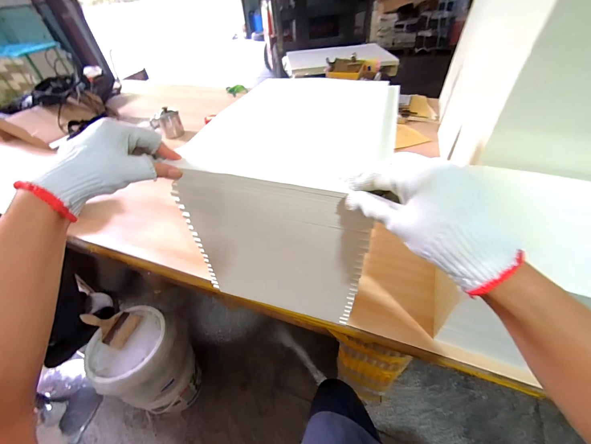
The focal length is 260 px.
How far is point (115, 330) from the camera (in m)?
0.873
